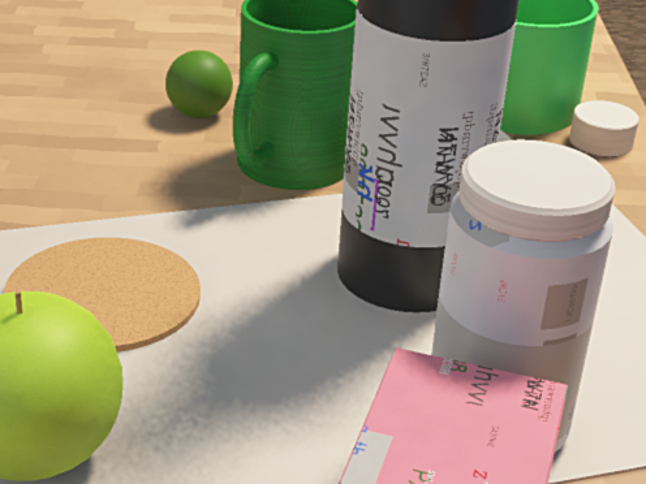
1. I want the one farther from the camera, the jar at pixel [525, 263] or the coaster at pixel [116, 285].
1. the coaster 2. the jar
1. the coaster
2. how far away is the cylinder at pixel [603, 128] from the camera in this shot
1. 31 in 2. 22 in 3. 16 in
1. 31 in
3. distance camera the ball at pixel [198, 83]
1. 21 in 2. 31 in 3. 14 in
2. 31 in
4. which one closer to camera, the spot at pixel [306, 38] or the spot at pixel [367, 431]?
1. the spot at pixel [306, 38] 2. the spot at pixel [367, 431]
2. the spot at pixel [367, 431]
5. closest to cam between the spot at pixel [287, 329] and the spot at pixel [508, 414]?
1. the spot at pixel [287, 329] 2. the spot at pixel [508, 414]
2. the spot at pixel [508, 414]
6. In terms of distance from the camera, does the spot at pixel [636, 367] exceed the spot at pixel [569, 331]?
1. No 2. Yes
2. Yes
